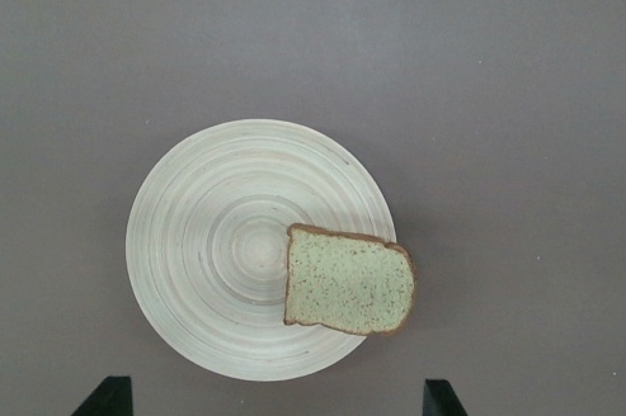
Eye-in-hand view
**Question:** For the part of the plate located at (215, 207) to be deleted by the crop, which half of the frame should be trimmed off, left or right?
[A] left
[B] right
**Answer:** A

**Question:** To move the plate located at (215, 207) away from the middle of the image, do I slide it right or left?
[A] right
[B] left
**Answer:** B

